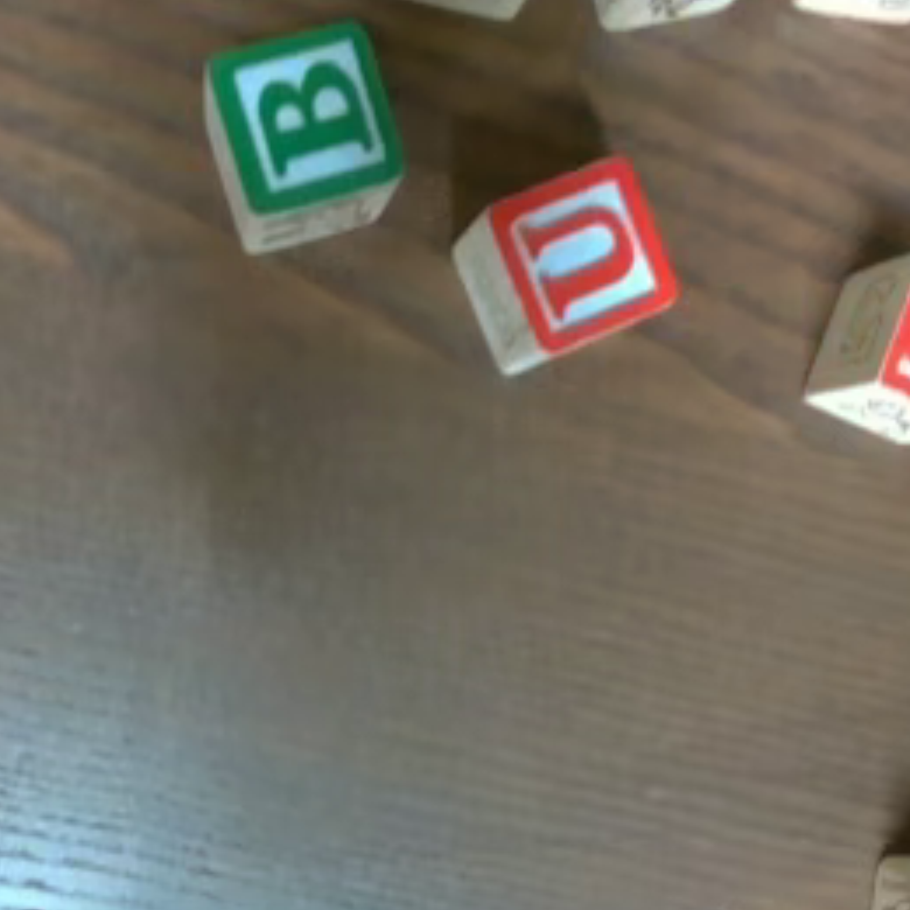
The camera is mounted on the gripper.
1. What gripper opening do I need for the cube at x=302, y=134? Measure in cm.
3.3
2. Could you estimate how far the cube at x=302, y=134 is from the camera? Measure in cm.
20.7
